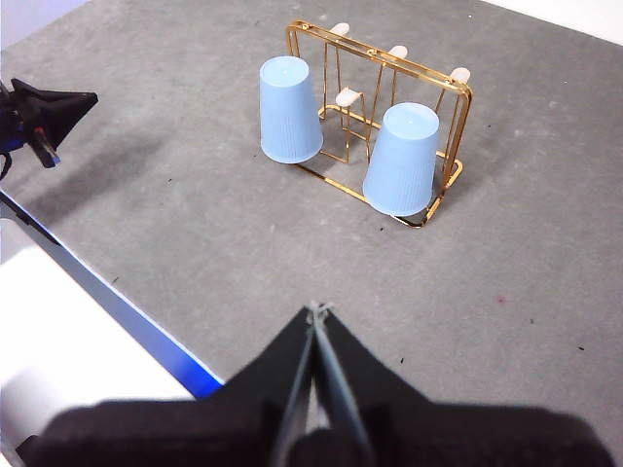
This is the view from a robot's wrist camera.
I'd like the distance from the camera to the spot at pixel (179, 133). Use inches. 25.6
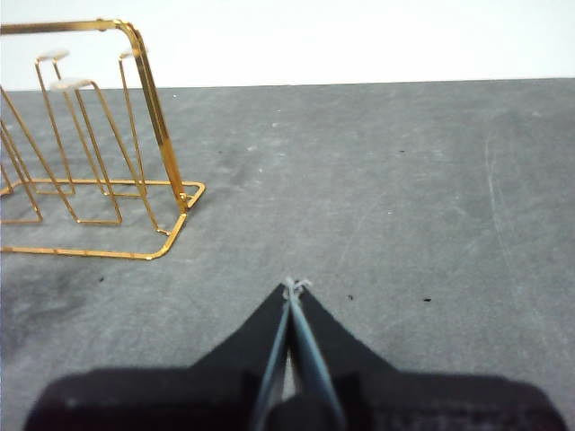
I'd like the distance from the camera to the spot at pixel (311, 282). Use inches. 12.0
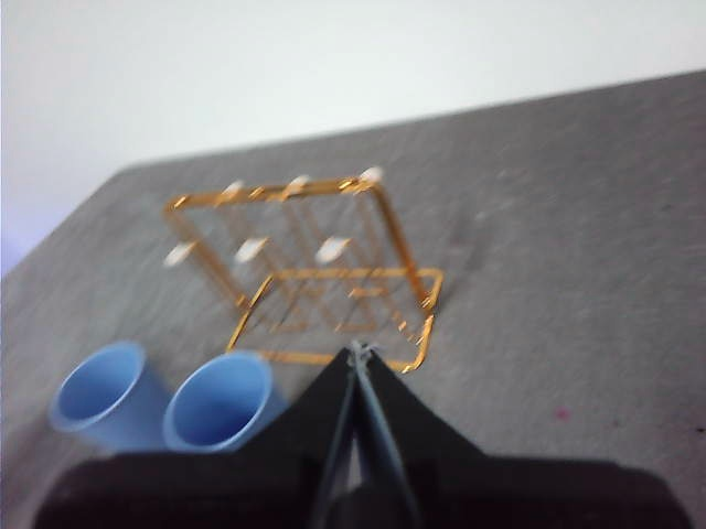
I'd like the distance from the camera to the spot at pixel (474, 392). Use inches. 16.4
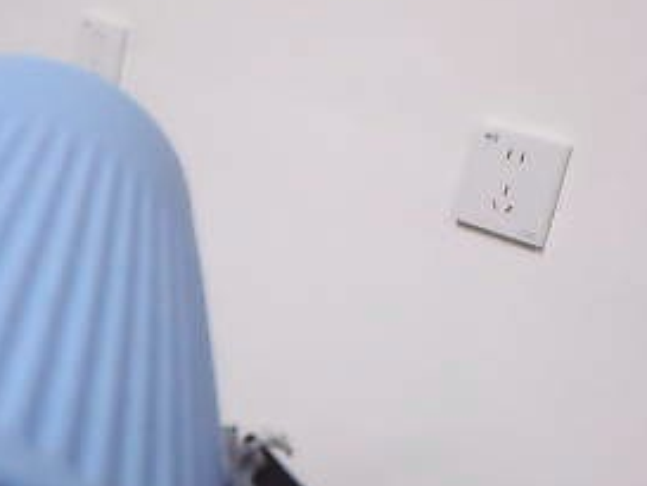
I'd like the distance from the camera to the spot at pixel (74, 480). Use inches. 3.2
